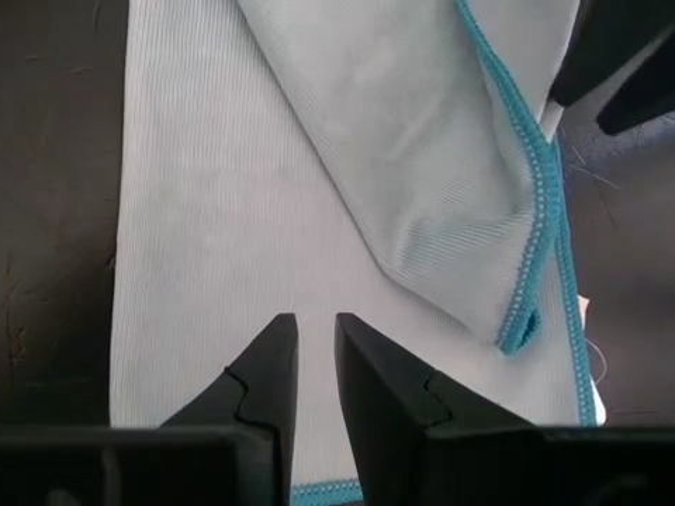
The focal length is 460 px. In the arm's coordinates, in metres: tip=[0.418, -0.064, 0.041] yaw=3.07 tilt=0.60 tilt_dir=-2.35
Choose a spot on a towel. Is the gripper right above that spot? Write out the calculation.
Towel: pixel (243, 281)
Going straight down, the gripper lands at: (254, 327)
Gap right in the picture: about -0.004 m
Gap up in the picture: about 0.015 m
Picture right, in the arm's axes = (cos(yaw), sin(yaw)) = (cos(3.07), sin(3.07)) = (-0.997, 0.072)
Picture up, in the arm's axes = (-sin(yaw), cos(yaw)) = (-0.072, -0.997)
Move = gap right * picture right + gap up * picture up = -0.004 * (-0.997, 0.072) + 0.015 * (-0.072, -0.997) = (0.003, -0.015) m
New position = tip + move = (0.418, -0.064) + (0.003, -0.015) = (0.421, -0.079) m
Length of the move = sqrt(0.003^2 + (-0.015)^2) = 0.015 m
Lined up (within 0.02 m)? 0.015 < 0.02, so yes
